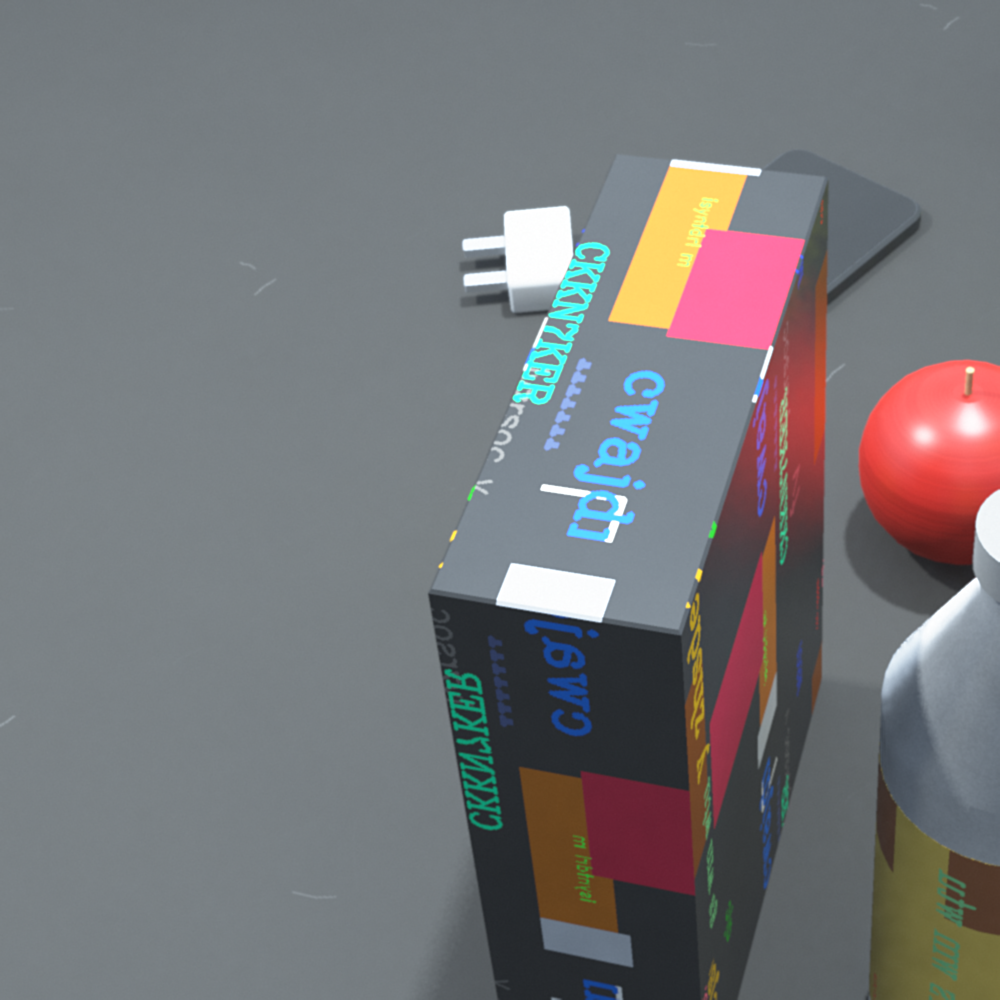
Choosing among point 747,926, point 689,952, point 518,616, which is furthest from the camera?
point 747,926

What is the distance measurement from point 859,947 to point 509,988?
0.385ft

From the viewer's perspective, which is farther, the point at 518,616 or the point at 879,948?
the point at 879,948

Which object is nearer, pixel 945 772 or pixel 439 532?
pixel 945 772

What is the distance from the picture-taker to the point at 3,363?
90.3cm

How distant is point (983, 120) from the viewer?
0.95 meters

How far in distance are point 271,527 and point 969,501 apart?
252 mm

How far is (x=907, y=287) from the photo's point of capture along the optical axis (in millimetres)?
884

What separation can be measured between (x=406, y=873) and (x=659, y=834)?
0.18 m

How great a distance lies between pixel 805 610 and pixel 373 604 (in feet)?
0.57

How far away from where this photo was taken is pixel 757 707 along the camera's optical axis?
621mm

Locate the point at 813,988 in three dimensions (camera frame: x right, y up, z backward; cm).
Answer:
(9.3, -14.4, -67.0)

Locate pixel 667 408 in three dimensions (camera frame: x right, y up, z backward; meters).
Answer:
(0.040, 0.022, -0.545)

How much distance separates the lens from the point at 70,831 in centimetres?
73.6

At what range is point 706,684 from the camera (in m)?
0.54

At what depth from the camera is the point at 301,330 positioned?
900 mm

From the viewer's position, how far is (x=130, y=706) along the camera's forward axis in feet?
2.53

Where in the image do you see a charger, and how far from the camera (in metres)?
(528, 258), 0.890 metres
